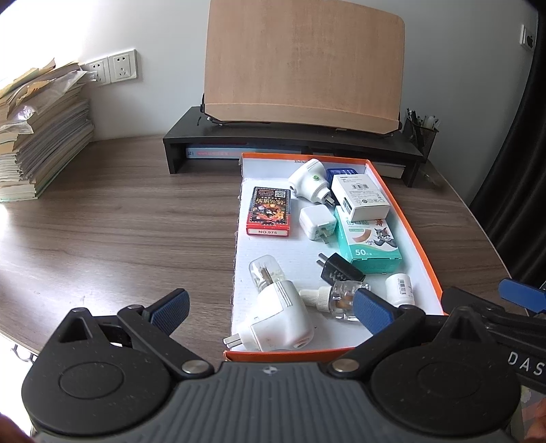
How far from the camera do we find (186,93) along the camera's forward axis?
0.534 meters

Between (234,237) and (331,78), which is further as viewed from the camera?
(331,78)

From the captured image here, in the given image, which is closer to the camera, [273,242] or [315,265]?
[315,265]

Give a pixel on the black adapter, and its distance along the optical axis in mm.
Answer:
(338,269), 268 mm

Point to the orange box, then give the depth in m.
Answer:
(418, 247), 0.279 m

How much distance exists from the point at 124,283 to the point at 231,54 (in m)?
0.422

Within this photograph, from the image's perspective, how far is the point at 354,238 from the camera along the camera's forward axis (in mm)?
304

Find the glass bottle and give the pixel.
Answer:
[336, 300]

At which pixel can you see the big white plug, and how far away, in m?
[276, 320], 0.208 m

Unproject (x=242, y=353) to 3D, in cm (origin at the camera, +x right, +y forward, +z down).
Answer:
(-2.4, 19.3, 9.9)

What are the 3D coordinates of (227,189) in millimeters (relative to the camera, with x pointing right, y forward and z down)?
(-75, 421, -73)

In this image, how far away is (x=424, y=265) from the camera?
265mm

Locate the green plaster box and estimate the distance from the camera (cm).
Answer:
[370, 244], 29.8 cm

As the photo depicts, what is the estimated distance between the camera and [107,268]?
289mm

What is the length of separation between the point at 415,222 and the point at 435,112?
15.99 inches

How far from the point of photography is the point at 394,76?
39.3cm

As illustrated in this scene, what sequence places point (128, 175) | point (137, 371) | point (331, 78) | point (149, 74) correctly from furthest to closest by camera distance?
point (149, 74) → point (128, 175) → point (331, 78) → point (137, 371)

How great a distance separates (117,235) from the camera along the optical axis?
33.3cm

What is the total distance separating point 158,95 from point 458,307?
2.269ft

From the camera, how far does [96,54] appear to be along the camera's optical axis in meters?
0.421

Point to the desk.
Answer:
[119,222]

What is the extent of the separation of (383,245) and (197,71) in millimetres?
547

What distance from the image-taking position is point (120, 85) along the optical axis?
49.7 cm
